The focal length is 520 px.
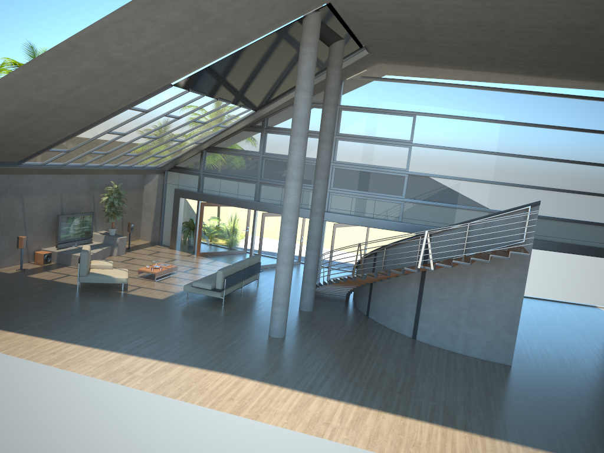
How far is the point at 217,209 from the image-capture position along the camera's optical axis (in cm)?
1917

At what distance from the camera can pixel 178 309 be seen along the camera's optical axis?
41.5 ft

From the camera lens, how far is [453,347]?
1187 centimetres

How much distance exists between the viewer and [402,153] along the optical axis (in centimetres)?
1663

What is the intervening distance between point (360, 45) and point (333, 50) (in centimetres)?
136

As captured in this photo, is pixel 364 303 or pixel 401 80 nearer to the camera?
pixel 364 303

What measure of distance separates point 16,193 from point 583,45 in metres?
14.9

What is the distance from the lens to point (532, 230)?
1103 cm

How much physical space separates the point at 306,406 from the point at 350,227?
973cm

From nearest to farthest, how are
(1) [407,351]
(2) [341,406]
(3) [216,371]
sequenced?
(2) [341,406] < (3) [216,371] < (1) [407,351]

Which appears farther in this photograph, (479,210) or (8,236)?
(479,210)

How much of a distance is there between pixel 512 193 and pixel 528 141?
162 centimetres

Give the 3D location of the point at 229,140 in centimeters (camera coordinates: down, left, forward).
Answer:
(-306, 256, 1853)

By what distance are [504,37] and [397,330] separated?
23.6ft

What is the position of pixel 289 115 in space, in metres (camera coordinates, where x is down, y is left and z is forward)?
(-3.71, 0.43, 17.55)

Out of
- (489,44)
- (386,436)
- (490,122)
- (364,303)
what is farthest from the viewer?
(490,122)

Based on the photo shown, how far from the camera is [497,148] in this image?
636 inches

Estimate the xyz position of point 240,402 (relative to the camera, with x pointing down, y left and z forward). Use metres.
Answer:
(2.82, 0.99, 8.38)

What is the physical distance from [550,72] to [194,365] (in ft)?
41.0

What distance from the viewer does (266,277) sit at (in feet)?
55.5

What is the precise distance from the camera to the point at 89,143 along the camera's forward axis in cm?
1352

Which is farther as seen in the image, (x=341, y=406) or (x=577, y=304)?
(x=577, y=304)

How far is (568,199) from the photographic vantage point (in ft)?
52.9
